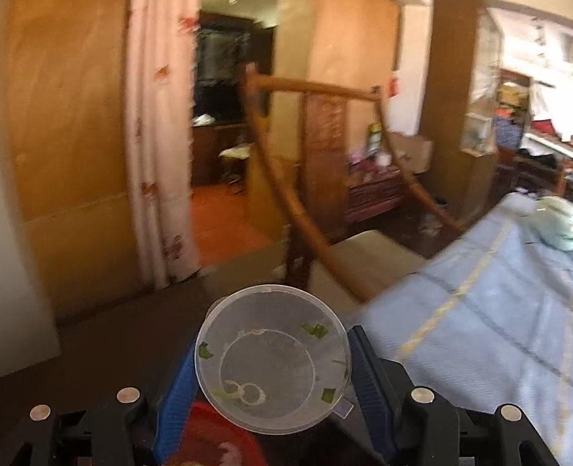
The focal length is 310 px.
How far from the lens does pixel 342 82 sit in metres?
1.990

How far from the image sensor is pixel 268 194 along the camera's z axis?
7.460 feet

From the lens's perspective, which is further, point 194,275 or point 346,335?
point 194,275

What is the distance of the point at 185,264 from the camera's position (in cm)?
163.1

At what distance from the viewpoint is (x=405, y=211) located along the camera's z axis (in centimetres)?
233.7

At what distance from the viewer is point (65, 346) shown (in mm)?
982

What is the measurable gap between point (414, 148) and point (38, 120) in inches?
92.77

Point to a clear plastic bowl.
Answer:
(271, 360)

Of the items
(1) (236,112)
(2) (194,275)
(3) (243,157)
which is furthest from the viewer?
(1) (236,112)

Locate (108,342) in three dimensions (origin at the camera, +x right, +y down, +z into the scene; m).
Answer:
(-0.721, 0.433, 1.068)

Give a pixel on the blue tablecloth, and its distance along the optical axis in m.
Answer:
[505,347], 0.220 m

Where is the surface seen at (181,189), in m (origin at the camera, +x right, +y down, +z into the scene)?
(-0.521, -0.220, 1.493)

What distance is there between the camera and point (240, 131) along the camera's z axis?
11.093 feet

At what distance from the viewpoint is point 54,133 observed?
97.0 cm

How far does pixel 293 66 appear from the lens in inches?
72.28

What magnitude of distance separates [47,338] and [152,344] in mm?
442

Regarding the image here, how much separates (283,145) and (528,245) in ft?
6.024

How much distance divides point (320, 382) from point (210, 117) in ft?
12.223

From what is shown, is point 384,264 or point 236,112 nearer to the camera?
point 384,264
